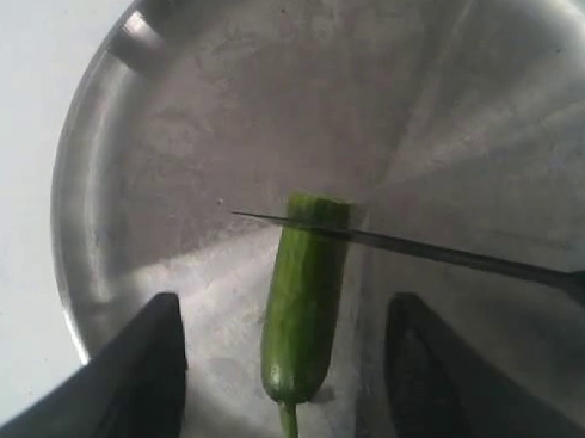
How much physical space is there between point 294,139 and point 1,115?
0.431 feet

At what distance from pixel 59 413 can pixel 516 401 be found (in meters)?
0.059

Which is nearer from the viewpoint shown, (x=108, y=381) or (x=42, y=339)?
(x=108, y=381)

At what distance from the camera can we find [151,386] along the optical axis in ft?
0.308

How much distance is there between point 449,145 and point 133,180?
5.31 inches

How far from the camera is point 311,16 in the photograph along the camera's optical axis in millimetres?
260

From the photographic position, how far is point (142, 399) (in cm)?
9.0

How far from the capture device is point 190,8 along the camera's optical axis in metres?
0.259

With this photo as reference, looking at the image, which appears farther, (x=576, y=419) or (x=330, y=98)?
(x=330, y=98)

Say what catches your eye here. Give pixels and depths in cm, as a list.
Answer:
- thin dark blade [435, 253]: 24.0 cm
- steel plate [254, 73]: 25.6 cm
- vegetable [303, 300]: 20.4 cm

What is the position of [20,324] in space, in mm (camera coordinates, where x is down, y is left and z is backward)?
(42, 110, -240)

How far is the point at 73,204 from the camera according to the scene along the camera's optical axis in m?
0.245

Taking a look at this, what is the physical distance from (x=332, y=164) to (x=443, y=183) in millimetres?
46

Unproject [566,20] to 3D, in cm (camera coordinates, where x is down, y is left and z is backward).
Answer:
(-8.4, -11.7, -25.0)

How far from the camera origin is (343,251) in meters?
0.224

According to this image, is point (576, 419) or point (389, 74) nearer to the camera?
point (576, 419)

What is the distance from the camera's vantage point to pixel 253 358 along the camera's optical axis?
0.773ft

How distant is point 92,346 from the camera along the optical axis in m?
0.233
